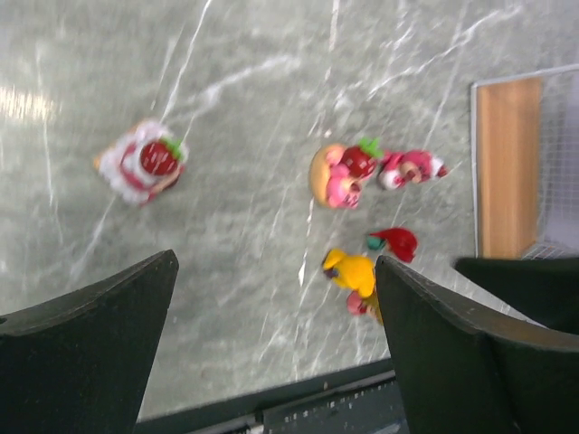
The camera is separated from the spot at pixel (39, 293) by 22.9 cm.
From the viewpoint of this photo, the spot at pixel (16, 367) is 6.4 cm away.
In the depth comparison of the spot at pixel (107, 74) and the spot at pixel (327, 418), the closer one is the spot at pixel (107, 74).
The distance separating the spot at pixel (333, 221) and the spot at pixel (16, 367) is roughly 31.8 cm.
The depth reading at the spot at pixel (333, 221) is 36.6 cm.
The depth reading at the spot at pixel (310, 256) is 35.5 cm.
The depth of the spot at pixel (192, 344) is 29.5 cm.
